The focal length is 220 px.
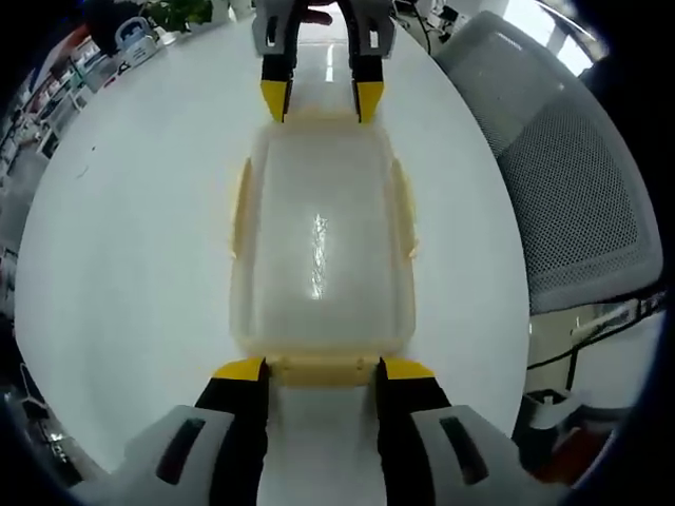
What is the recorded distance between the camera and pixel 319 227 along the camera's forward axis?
147mm

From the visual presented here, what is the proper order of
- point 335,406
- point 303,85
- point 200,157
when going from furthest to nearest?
point 303,85
point 200,157
point 335,406

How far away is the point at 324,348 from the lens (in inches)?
4.74

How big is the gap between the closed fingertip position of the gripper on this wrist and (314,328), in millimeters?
12

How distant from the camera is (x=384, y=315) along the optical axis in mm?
133

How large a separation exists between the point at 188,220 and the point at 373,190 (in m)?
0.145

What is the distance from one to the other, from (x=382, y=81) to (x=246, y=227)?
0.152m

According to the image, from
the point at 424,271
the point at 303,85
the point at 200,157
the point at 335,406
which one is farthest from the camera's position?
the point at 303,85

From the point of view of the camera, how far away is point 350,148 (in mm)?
166

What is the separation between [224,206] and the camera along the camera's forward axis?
15.1 cm

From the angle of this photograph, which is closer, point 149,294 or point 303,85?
point 149,294

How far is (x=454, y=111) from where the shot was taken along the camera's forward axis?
0.190 meters

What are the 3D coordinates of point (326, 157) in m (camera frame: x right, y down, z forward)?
(-0.005, -0.076, 0.162)

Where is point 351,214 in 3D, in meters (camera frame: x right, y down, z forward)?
(0.012, -0.028, 0.150)

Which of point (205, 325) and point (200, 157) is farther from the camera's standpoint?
point (200, 157)

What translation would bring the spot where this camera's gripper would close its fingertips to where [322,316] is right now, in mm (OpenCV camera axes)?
(-4, -14, 7)

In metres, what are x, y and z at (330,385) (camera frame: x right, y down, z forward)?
(-0.002, 0.076, 0.116)

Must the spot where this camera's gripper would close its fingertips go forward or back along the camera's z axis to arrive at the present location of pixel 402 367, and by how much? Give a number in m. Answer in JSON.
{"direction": "back", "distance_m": 0.031}

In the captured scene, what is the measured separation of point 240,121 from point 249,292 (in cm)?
16.4

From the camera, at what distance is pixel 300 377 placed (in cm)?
11.2

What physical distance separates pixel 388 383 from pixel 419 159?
6.50 inches

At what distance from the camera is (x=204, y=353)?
0.123 metres

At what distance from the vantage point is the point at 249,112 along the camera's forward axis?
18.0cm

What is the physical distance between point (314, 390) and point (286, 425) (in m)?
0.035

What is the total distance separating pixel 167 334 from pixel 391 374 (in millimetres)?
155

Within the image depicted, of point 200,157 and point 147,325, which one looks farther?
point 200,157

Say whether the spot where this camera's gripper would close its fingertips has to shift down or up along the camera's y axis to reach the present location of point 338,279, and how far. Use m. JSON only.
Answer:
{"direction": "up", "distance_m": 0.035}
